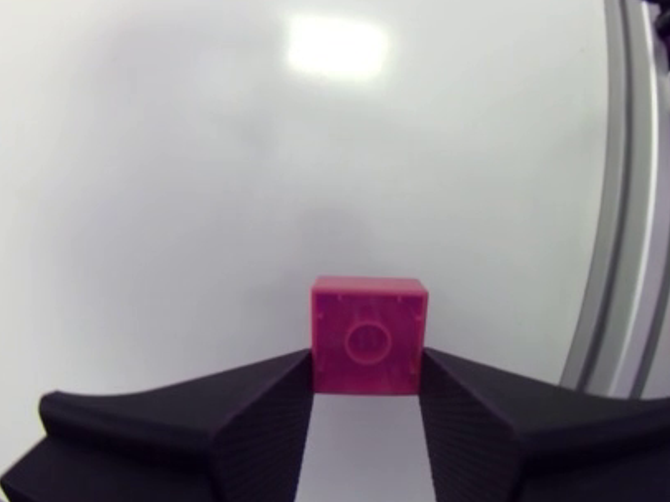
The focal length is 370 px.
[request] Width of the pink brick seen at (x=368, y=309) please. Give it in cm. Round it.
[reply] 3cm
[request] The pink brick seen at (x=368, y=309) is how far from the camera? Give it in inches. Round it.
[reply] 4in
